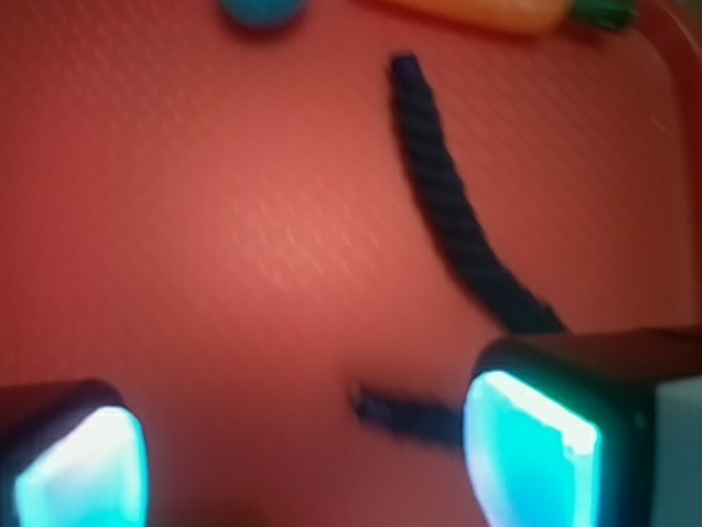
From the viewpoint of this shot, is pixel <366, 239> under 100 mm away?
No.

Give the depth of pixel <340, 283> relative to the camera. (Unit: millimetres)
186

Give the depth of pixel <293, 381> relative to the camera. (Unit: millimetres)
180

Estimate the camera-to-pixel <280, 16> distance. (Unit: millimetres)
176

